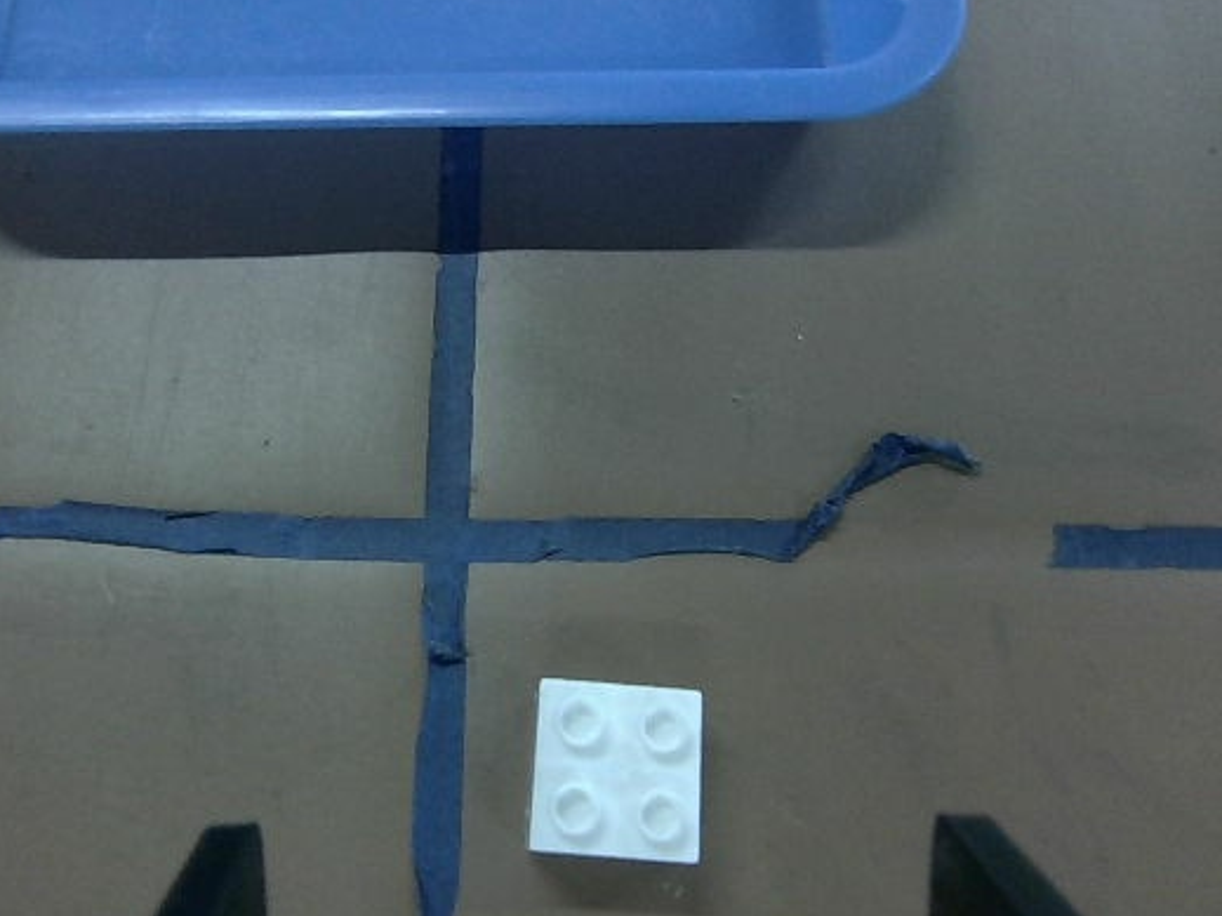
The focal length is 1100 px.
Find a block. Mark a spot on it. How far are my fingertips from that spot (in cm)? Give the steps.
Where the fingertips would meet: pixel (591, 846), depth ≈ 16.0 cm
Block: pixel (618, 745), depth ≈ 20.9 cm
Ahead = object depth − fingertip depth = 20.9 − 16.0 = 4.9 cm
Right of the fingertips ≈ 0.9 cm
Down from the fingertips ≈ -0.2 cm
Straight-line distance = √(ahead² + right² + down²) = √(4.9² + 0.9² + (-0.2)²) = 5.0 cm
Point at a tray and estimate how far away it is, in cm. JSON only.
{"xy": [12, 5], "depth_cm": 29.3}
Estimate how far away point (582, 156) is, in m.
0.277
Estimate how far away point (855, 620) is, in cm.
23.7
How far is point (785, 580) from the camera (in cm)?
24.0
